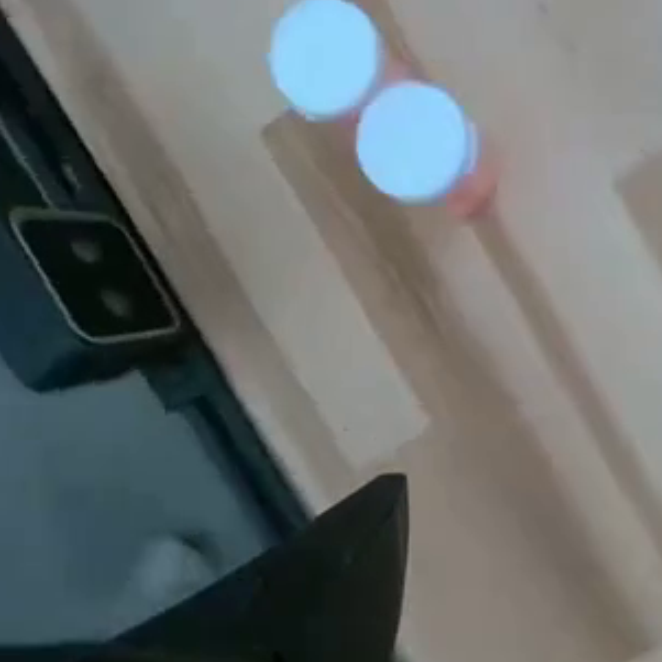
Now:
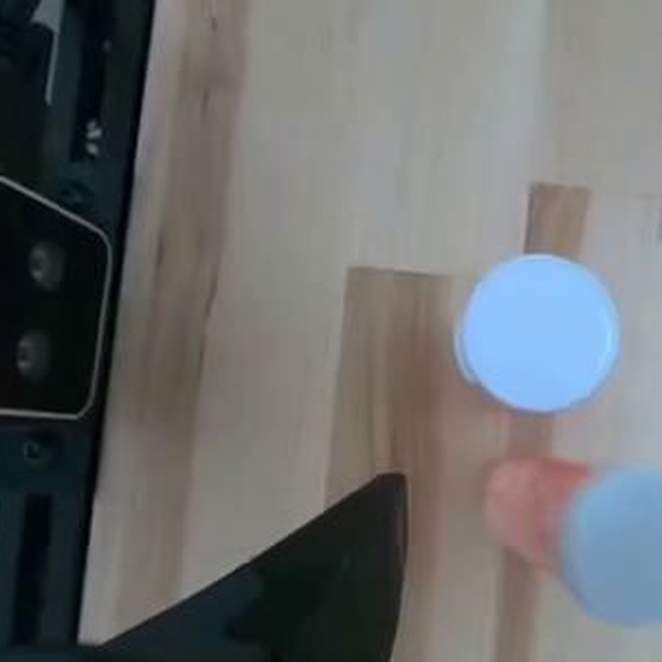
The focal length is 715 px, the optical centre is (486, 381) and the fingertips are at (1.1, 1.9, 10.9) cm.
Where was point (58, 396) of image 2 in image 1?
[150, 320]
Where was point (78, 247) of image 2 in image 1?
[100, 235]
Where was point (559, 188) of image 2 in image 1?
out of view
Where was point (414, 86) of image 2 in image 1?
out of view
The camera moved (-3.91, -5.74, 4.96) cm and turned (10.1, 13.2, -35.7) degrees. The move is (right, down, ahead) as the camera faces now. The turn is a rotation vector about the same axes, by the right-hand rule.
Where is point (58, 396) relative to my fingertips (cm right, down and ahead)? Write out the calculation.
In image 1: (150, 320)
Lens distortion: small
Corrected for the turn = (150, 320) rotated by (-10.1, -13.2, 35.7) degrees = (21, 180)
Parallax in y = 180 − 396 = -216 px
Pixels from centre = 180 − 381 = -201 px
Depth = (focal length × move down − pixels from centre × move ahead) / parallax = (715 × (-5.74) − (-201) × 4.96) / (-216) = (-4104.1 − (-996.96)) / (-216) = -3107.14 / (-216) = 14.4 cm
Right of the camera = (x − centre x) × depth / focal length = (58 − 486) × 14.4 / 715 = -8.6 cm
Down from the camera = (y − centre y) × depth / focal length = (396 − 381) × 14.4 / 715 = 0.3 cm
Offset = (right, down, depth) − fingertips = (-8.6, 0.3, 14.4) − (1.1, 1.9, 10.9) = (-9.7, -1.6, 3.5) cm
Would the fingertips close on that exact spot? no
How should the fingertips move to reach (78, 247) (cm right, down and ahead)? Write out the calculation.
In image 1: (100, 235)
Lens distortion: small
Corrected for the turn = (100, 235) rotated by (-10.1, -13.2, 35.7) degrees = (38, 78)
Parallax in y = 78 − 247 = -169 px
Pixels from centre = 78 − 381 = -303 px
Depth = (focal length × move down − pixels from centre × move ahead) / parallax = (715 × (-5.74) − (-303) × 4.96) / (-169) = (-4104.1 − (-1502.88)) / (-169) = -2601.22 / (-169) = 15.4 cm
Right of the camera = (x − centre x) × depth / focal length = (78 − 486) × 15.4 / 715 = -8.8 cm
Down from the camera = (y − centre y) × depth / focal length = (247 − 381) × 15.4 / 715 = -2.9 cm
Offset = (right, down, depth) − fingertips = (-8.8, -2.9, 15.4) − (1.1, 1.9, 10.9) = (-9.9, -4.8, 4.5) cm
Would the fingertips close on that exact spot? no
